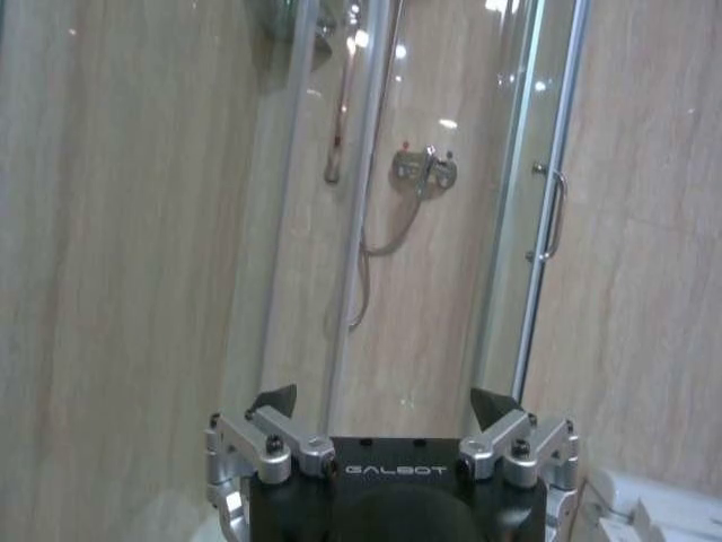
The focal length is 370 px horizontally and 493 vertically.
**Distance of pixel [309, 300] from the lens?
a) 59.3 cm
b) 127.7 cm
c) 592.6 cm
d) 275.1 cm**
b

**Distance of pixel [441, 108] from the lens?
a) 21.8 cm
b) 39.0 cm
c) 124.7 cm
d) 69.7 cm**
c

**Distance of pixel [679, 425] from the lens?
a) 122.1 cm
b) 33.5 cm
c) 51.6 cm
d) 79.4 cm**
a

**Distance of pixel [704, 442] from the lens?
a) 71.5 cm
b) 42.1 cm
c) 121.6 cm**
c

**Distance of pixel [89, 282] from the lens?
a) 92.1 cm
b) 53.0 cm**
b

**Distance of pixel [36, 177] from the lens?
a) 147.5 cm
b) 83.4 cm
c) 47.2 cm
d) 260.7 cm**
c

